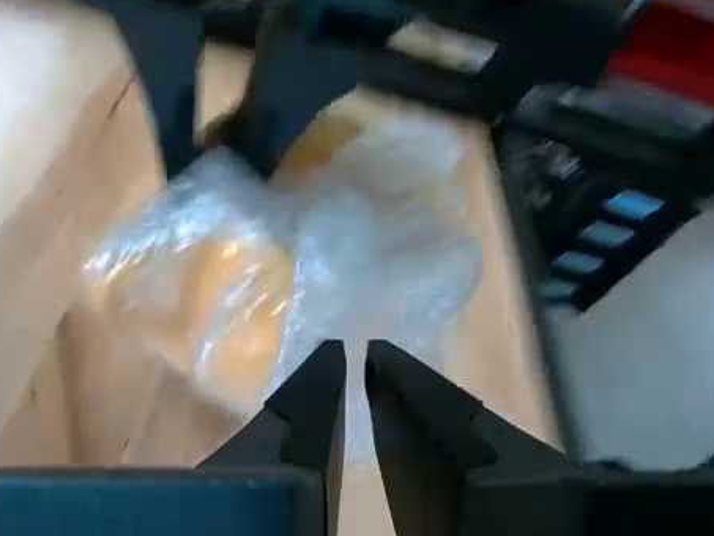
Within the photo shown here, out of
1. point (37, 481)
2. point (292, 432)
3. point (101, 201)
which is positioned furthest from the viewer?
point (101, 201)

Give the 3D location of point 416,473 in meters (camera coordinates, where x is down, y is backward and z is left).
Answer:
(0.029, -0.073, -0.008)

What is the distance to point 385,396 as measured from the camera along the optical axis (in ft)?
0.285

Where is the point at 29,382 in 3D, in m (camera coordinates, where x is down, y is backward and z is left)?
(0.052, -0.216, 0.148)

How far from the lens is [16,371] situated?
21.7 cm

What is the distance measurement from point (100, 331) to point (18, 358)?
0.038 m

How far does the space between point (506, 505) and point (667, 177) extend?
565 millimetres

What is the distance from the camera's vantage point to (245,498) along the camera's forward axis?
3.4 centimetres

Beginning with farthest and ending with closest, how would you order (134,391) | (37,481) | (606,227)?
(606,227)
(134,391)
(37,481)

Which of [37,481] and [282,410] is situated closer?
[37,481]

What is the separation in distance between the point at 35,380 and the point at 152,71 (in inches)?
6.34

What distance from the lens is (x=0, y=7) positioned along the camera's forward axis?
15.85 inches

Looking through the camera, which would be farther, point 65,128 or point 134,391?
point 65,128

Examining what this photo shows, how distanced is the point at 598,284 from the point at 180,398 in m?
0.513

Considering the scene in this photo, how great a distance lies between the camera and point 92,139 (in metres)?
0.336

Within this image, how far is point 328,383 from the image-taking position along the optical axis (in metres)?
0.081

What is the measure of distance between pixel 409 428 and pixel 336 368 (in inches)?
0.74

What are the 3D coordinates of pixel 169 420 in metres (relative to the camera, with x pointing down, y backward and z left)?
(0.070, -0.228, 0.087)

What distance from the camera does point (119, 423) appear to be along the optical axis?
0.718 ft

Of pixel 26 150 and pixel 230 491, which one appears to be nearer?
pixel 230 491

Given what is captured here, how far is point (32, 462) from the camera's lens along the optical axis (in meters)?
0.195

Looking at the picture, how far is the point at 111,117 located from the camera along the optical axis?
358mm

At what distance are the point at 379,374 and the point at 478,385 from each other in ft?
0.724
